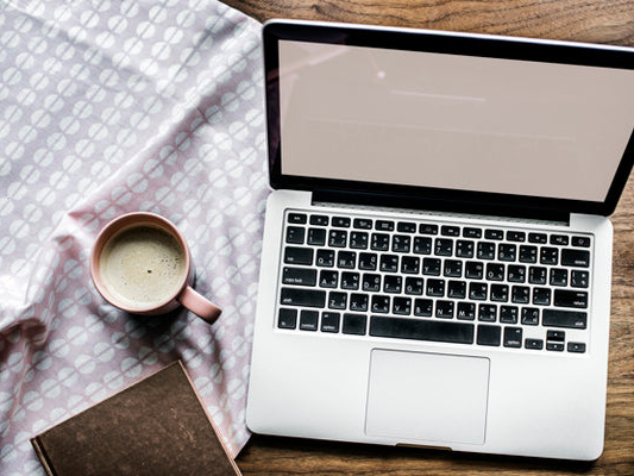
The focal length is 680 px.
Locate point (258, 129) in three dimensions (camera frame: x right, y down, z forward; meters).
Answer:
(-0.07, -0.12, 0.77)

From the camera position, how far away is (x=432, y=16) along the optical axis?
78 cm

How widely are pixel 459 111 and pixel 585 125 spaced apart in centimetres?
12

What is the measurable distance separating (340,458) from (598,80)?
1.48 feet

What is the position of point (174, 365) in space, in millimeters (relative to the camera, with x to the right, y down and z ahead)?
(-148, 132, 703)

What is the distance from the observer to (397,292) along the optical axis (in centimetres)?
70

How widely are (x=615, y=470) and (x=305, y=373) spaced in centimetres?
35

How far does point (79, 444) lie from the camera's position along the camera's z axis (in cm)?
68

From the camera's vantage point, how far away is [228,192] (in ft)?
2.51

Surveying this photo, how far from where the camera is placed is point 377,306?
2.31 feet

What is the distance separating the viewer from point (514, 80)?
23.3 inches

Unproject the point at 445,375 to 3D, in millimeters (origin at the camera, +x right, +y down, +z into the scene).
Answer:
(134, 143, 702)

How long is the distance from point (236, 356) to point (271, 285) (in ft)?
0.30

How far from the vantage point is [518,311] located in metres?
0.70

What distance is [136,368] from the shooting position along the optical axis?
732 millimetres

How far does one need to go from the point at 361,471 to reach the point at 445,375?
14 cm

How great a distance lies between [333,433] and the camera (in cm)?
70

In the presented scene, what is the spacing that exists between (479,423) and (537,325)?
117 mm
